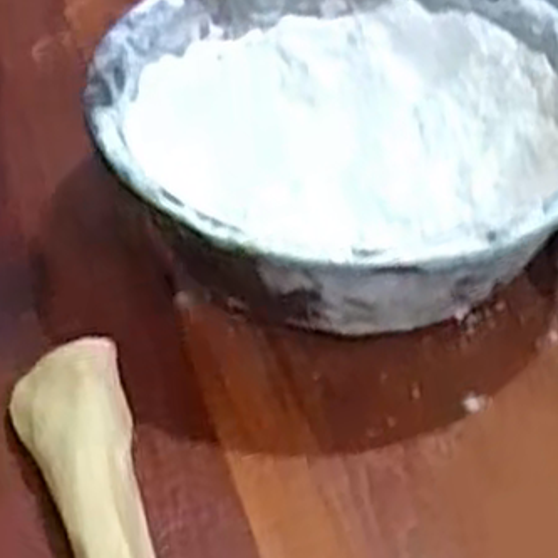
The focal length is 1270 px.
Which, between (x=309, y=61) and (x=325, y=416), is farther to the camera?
(x=309, y=61)

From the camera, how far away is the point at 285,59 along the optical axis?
616mm

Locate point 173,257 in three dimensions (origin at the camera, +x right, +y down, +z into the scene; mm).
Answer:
(-46, -10, 559)

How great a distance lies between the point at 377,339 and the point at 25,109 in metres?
0.299

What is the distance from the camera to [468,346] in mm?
538

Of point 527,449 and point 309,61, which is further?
point 309,61

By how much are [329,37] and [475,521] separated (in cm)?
25.7

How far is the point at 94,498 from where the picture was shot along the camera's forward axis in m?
0.462

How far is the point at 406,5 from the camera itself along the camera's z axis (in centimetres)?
62.5

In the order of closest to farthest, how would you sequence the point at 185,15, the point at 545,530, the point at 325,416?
the point at 545,530 → the point at 325,416 → the point at 185,15

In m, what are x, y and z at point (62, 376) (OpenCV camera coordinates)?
(-0.082, 0.036, 0.492)

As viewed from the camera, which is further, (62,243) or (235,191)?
(62,243)

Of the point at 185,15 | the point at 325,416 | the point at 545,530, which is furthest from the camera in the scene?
the point at 185,15

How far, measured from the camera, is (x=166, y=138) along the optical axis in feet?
1.842

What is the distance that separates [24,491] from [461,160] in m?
0.238

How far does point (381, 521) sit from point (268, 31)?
0.853 ft

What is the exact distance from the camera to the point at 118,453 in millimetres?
469

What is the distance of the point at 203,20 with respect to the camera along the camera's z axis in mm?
608

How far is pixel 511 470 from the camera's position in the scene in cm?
50.1

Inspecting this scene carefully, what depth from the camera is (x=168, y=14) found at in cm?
58.9

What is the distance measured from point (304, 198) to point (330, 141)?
58 millimetres

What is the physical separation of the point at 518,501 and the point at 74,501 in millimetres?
165

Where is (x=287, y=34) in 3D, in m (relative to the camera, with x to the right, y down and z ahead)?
(0.004, -0.122, 0.625)
